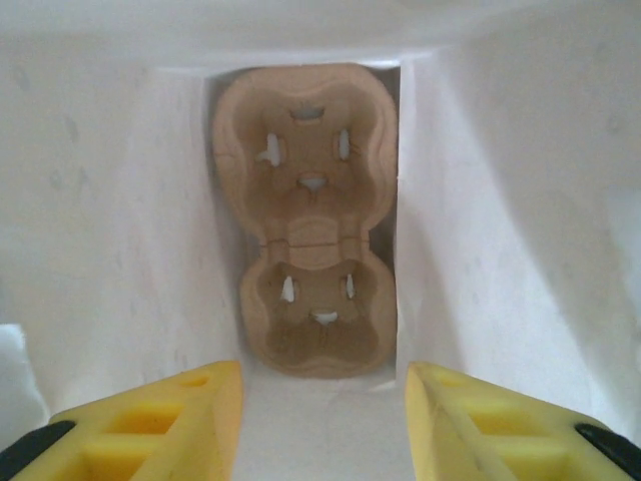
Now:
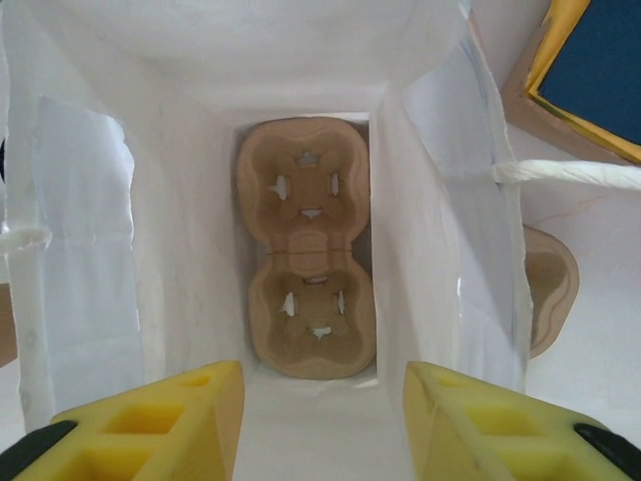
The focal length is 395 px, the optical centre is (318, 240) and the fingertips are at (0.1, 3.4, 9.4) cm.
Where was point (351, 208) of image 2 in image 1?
[369, 188]
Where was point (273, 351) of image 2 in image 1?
[273, 351]
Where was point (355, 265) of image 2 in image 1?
[372, 257]
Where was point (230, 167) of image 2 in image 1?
[203, 132]
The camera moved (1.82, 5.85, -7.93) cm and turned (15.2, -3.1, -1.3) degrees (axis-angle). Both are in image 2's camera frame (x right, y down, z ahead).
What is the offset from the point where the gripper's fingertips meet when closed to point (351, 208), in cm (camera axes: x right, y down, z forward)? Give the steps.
Same point in image 1: (369, 188)
Lens distortion: small
Without the rotation = (369, 188) rotated by (-15.2, 3.1, 1.3) degrees = (391, 295)
Disparity in y = 295 - 208 = 87 px
Pixels from centre = 295 - 240 = 55 px
Depth = (focal length * move down - pixels from centre * move ahead) / disparity = (395 * 5.85 - 55 * (-7.93)) / 87 = (2310.75 - (-436.15)) / 87 = 2746.9 / 87 = 31.6 cm
Right of the camera = (x - centre x) * depth / focal length = (351 - 318) * 31.6 / 395 = 2.6 cm
Down from the camera = (y - centre y) * depth / focal length = (208 - 240) * 31.6 / 395 = -2.6 cm
From the fingertips = (right, down, depth) - fingertips = (2.6, -2.6, 31.6) - (0.1, 3.4, 9.4) = (2.5, -6.0, 22.2) cm
Is that point where the fingertips would close? no
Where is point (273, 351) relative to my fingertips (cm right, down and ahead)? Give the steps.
Same point in image 1: (273, 351)
Lens distortion: small
Without the rotation = (273, 351) rotated by (-15.2, 3.1, 1.3) degrees = (286, 474)
Disparity in y = 474 - 351 = 123 px
Pixels from centre = 474 - 240 = 234 px
Depth = (focal length * move down - pixels from centre * move ahead) / disparity = (395 * 5.85 - 234 * (-7.93)) / 123 = (2310.75 - (-1855.62)) / 123 = 4166.37 / 123 = 33.9 cm
Right of the camera = (x - centre x) * depth / focal length = (273 - 318) * 33.9 / 395 = -3.9 cm
Down from the camera = (y - centre y) * depth / focal length = (351 - 240) * 33.9 / 395 = 9.5 cm
From the fingertips = (right, down, depth) - fingertips = (-3.9, 9.5, 33.9) - (0.1, 3.4, 9.4) = (-4.0, 6.1, 24.5) cm
Is that point where the fingertips would close? no
